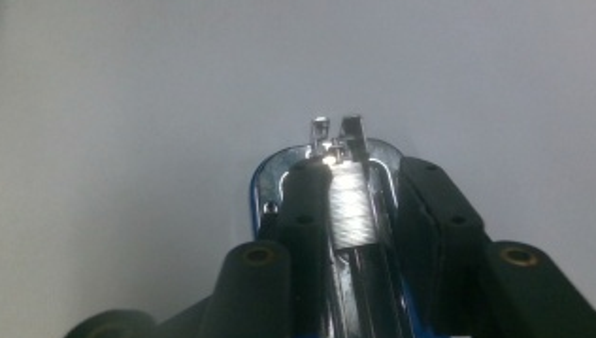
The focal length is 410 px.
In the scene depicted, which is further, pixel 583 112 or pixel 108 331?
pixel 583 112

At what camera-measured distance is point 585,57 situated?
17.2cm

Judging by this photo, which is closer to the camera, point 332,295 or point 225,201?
point 332,295

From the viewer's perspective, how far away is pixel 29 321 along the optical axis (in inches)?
5.36

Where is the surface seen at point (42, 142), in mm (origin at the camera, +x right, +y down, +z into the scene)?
(-96, -10, 161)

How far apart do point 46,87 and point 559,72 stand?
0.703 ft

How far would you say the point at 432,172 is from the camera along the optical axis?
8.9 centimetres

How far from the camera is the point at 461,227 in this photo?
6.9cm

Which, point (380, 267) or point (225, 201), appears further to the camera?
point (225, 201)

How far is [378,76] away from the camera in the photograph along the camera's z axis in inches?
6.68

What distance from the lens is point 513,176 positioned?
0.497ft

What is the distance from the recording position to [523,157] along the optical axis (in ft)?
0.506

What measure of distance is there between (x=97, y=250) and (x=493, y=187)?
14.4cm

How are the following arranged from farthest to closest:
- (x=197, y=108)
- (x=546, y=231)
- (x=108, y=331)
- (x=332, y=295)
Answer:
1. (x=197, y=108)
2. (x=546, y=231)
3. (x=332, y=295)
4. (x=108, y=331)

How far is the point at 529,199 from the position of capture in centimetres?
14.8

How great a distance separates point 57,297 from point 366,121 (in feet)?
0.407

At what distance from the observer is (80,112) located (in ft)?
0.545

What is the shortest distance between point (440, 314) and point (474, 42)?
142 mm

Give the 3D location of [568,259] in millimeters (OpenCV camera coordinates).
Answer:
(96, 32, 139)

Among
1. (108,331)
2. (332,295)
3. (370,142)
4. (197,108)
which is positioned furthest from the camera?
(197,108)

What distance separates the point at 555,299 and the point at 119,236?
13.3 cm

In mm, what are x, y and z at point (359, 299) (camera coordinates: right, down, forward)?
(13, 27, 86)

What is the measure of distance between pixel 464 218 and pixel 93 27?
6.94 inches
